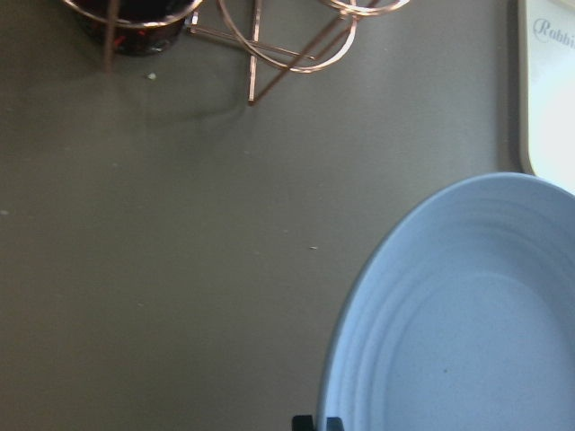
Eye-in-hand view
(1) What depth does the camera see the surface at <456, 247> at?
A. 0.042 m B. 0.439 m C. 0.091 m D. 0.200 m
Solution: D
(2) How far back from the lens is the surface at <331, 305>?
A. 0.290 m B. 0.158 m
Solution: A
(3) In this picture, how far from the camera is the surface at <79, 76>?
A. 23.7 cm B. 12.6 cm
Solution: A
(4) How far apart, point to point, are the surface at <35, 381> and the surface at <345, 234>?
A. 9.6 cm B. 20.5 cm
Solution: B
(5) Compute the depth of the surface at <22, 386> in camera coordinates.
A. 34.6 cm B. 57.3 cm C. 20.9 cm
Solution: C
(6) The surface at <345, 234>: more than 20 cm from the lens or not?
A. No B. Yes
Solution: B
